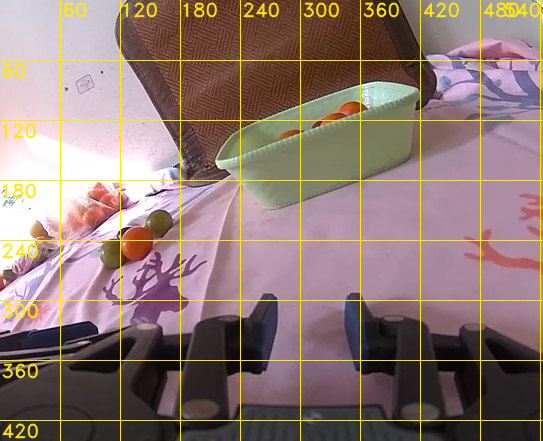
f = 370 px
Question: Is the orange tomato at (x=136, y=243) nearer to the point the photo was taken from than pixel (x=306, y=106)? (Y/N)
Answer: Y

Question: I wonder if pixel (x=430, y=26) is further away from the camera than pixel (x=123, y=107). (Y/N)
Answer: N

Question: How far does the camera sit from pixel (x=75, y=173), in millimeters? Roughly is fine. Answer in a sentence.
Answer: The depth is 611 mm.

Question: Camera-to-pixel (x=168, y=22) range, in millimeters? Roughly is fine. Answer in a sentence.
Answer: It's 477 mm away.

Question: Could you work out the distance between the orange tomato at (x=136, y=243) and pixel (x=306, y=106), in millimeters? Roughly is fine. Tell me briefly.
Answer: Around 239 mm, point to point.

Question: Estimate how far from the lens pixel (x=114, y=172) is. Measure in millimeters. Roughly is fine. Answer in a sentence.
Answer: That's 607 mm.

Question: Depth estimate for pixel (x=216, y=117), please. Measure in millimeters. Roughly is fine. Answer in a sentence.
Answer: I'd estimate 541 mm.

